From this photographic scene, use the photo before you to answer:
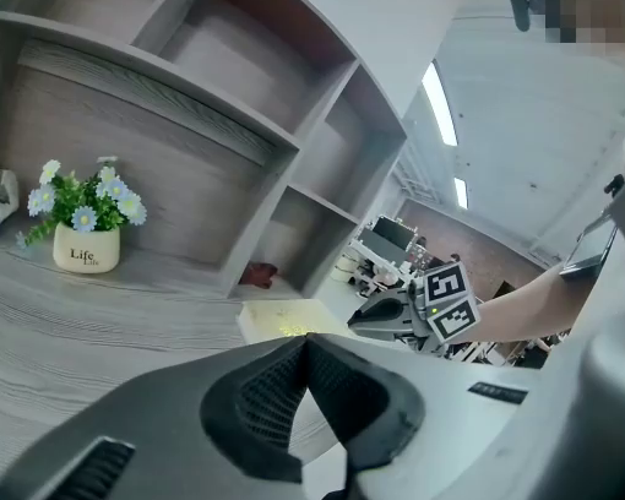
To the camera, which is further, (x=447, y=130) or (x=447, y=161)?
(x=447, y=161)

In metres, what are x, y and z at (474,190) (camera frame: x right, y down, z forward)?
(3.432, -1.210, 3.052)

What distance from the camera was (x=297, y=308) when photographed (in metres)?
0.406

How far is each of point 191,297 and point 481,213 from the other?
5.710 m

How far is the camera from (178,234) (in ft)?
1.216

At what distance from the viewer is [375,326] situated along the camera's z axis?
0.904ft

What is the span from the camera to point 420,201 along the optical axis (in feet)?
15.537

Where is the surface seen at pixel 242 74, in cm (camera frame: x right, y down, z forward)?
(-14.1, -35.0, 26.5)

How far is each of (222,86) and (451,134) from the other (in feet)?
8.206

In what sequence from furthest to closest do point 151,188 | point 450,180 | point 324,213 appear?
1. point 450,180
2. point 324,213
3. point 151,188

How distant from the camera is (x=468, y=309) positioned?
19.2 centimetres

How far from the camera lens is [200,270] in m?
0.401

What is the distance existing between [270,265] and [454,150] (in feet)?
11.766

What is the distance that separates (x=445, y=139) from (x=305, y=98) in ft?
8.023

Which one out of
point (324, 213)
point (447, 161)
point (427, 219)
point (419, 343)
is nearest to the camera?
point (419, 343)

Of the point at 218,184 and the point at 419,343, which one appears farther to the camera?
the point at 218,184

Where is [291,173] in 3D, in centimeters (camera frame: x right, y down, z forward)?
(-3.8, -13.7, 31.1)

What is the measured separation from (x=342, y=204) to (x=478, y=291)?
5413mm

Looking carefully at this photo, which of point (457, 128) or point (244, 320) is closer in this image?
point (244, 320)

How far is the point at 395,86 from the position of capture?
1.497 ft

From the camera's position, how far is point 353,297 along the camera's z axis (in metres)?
3.027

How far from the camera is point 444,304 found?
8.08 inches

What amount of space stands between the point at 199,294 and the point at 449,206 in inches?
220.71
